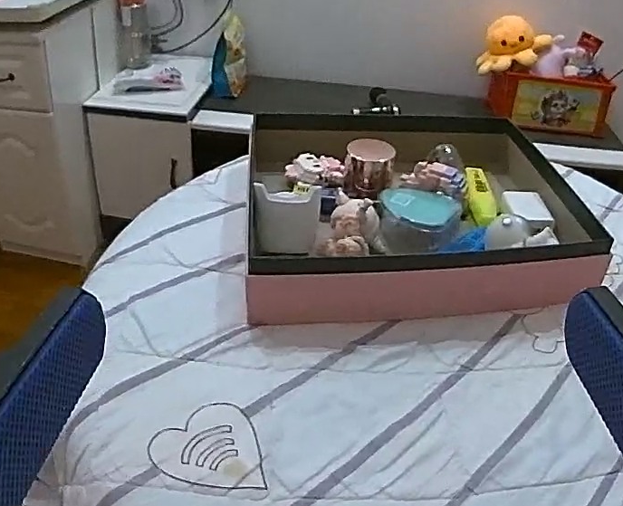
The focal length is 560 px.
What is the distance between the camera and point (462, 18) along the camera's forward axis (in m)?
1.46

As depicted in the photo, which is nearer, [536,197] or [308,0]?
[536,197]

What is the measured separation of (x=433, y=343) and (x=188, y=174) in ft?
3.78

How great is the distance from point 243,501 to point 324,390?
96mm

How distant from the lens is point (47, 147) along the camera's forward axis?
1263mm

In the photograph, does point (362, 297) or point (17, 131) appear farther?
point (17, 131)

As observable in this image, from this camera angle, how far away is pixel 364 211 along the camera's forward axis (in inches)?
17.03

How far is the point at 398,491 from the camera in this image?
29.3 centimetres

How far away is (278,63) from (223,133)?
0.38 m

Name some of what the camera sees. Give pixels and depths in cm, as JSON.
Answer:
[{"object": "yellow marker", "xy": [480, 192], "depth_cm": 51.6}, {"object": "teal lid", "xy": [416, 212], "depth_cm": 45.2}, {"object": "pink cup", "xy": [371, 162], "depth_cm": 49.0}, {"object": "pink box", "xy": [416, 291], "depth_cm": 39.4}, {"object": "round table", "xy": [344, 486], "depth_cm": 29.6}, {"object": "white holder", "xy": [285, 224], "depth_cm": 44.2}]

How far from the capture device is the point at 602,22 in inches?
55.28

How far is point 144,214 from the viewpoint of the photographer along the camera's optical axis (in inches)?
19.70

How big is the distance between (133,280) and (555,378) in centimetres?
31.9

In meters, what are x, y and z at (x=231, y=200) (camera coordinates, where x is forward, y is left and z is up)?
(0.520, 0.075, 0.048)

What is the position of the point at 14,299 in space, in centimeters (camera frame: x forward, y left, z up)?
(135.8, 79.1, -15.9)

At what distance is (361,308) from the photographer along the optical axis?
398mm

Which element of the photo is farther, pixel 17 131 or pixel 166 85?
pixel 166 85

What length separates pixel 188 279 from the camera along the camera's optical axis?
0.43 meters
